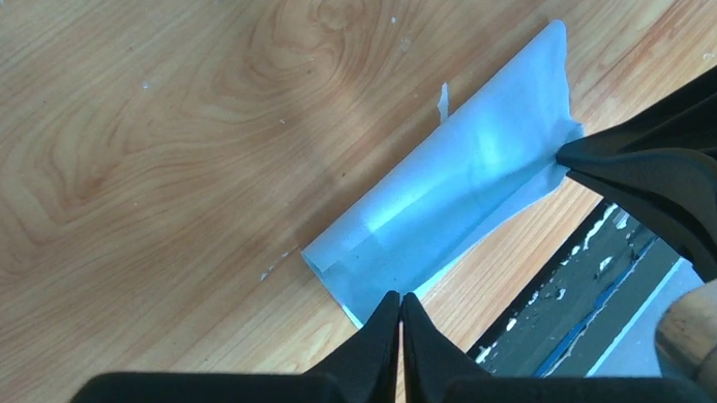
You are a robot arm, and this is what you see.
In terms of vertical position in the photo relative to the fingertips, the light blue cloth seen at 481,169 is further up.
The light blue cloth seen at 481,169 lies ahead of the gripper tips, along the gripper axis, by 5.7 centimeters.
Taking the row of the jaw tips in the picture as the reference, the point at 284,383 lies below it.
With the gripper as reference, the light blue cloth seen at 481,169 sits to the right.
